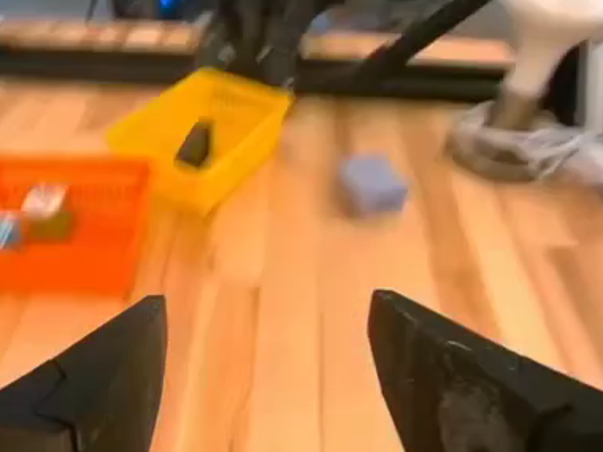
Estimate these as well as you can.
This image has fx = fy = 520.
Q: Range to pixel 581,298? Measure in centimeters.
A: 43.0
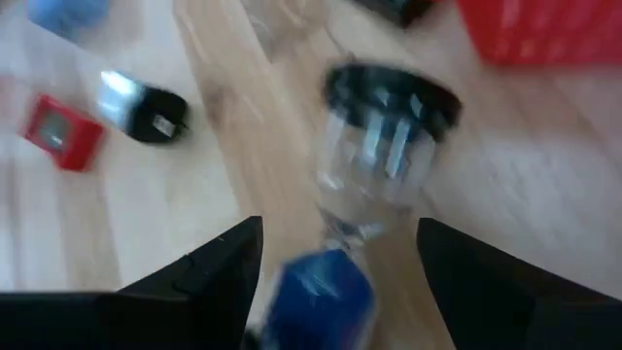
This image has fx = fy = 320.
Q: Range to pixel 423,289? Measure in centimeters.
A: 11.0
